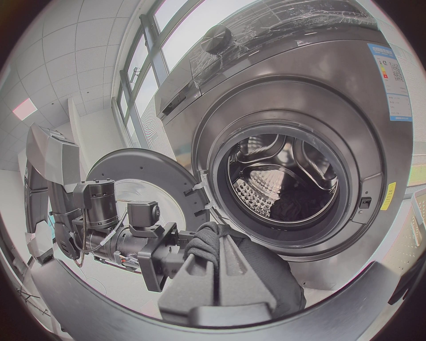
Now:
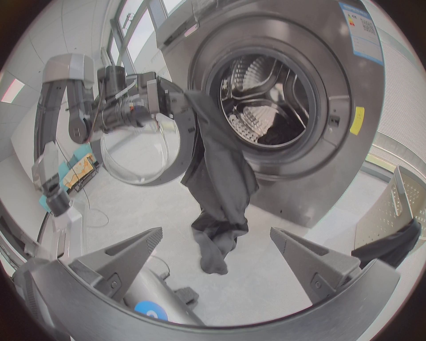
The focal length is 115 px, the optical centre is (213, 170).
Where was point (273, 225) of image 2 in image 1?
hidden
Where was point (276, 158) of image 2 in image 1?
[299, 242]
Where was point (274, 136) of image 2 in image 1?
[290, 206]
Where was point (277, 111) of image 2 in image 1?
[286, 172]
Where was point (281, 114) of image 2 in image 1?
[290, 174]
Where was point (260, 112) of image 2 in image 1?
[269, 175]
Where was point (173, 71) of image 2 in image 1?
[174, 146]
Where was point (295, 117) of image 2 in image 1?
[306, 177]
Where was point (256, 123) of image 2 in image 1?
[266, 187]
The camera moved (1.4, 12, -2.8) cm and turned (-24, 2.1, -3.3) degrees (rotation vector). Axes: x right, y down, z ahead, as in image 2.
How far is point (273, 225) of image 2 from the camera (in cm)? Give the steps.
Same point in image 1: hidden, so can't triangulate
Estimated depth ≈ 46.4 cm
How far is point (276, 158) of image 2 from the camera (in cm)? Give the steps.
Same point in image 1: (299, 242)
Lens distortion: too large to triangulate
Estimated depth ≈ 30.8 cm
